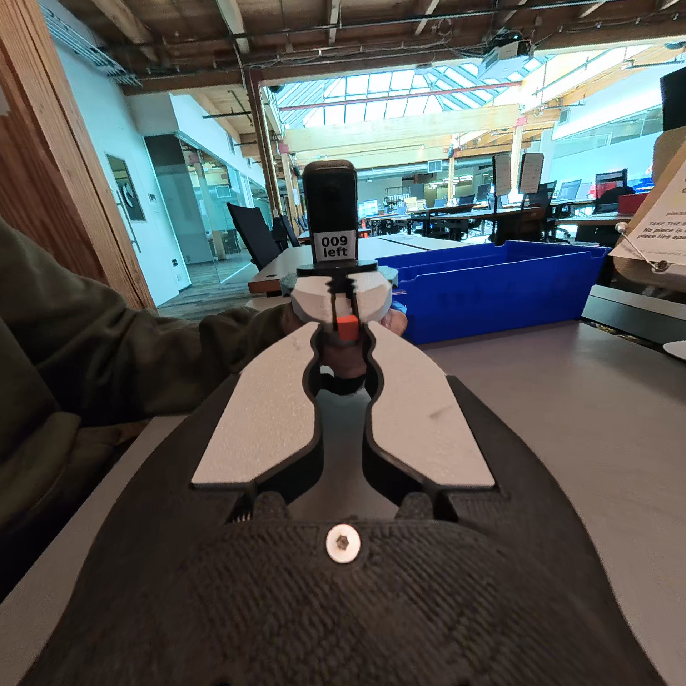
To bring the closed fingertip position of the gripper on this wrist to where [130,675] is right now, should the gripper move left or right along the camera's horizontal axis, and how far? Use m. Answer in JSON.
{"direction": "left", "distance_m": 0.028}

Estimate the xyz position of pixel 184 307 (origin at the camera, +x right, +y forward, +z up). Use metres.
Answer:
(-2.173, 3.948, 0.483)

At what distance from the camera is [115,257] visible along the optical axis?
0.765 m

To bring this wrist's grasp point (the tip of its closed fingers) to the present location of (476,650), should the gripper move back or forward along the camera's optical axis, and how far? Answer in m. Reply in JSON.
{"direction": "back", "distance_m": 0.105}

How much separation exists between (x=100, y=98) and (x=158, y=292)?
2457 mm

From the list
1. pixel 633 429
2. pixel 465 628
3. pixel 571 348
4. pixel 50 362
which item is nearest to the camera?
pixel 465 628

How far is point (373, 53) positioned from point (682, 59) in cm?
496.7

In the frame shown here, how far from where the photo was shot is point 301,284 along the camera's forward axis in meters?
0.198

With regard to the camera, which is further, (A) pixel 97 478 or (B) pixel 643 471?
(A) pixel 97 478

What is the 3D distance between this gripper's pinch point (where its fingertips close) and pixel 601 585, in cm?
11.6

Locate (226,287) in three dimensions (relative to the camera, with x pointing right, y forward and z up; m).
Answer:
(-1.990, 4.911, 0.942)

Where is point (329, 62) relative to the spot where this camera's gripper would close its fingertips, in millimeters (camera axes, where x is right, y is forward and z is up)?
(-193, 4099, 4124)

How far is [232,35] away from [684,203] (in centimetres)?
522.0

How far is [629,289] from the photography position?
191.5 centimetres

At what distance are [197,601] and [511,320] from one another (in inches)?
18.48

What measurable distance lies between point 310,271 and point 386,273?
6.3 centimetres

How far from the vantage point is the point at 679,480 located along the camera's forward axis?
0.189 m

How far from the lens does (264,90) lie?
459.7 centimetres

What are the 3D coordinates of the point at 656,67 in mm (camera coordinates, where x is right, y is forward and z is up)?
(5073, 4657, 4461)

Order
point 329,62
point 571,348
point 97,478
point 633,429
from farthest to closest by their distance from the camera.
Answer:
point 329,62
point 571,348
point 97,478
point 633,429

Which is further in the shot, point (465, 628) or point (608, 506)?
point (608, 506)

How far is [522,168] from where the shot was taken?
8.499 feet

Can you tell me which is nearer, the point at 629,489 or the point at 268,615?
the point at 268,615

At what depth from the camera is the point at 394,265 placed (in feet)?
1.857

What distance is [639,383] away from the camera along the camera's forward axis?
28.5 cm

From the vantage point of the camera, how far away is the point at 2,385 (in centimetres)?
23.8

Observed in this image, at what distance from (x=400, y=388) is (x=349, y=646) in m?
0.059
